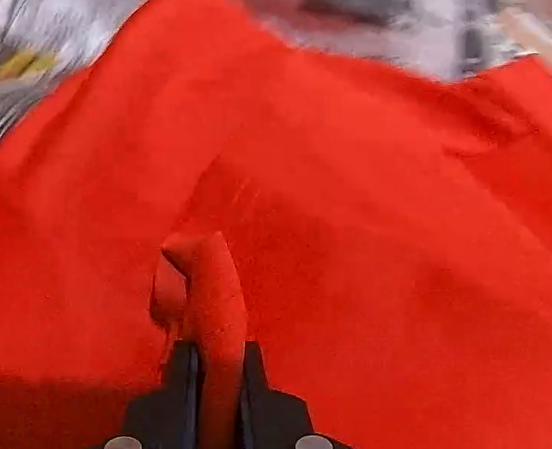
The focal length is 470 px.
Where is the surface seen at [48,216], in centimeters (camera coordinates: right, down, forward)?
(-7.1, -0.3, 13.5)

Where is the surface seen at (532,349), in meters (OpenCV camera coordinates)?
(0.090, 0.041, 0.140)

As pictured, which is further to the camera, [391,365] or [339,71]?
[339,71]

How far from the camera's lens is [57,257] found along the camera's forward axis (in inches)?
5.11

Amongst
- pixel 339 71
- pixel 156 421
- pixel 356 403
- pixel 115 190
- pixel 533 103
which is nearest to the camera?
pixel 156 421

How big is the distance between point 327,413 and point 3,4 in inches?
10.67

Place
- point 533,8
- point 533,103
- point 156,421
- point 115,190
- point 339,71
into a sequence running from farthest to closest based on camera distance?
point 533,8
point 533,103
point 339,71
point 115,190
point 156,421

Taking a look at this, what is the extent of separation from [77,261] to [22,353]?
33mm

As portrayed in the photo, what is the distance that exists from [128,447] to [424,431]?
0.08 meters

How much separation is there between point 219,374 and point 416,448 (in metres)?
0.06

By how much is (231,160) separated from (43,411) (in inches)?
3.92

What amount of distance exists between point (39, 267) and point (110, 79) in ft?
0.26

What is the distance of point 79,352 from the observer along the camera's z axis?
0.377 feet

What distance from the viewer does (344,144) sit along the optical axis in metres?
0.17

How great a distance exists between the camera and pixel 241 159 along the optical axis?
6.24 inches

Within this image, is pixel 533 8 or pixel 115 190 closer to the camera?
pixel 115 190

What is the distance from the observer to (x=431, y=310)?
14.0 cm

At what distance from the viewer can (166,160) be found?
15.5 centimetres

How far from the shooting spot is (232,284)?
0.13 metres

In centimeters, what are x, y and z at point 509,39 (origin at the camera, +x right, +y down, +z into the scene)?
(18.3, -14.1, 30.7)

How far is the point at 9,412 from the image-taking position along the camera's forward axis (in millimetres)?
101

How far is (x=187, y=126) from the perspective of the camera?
0.16 metres
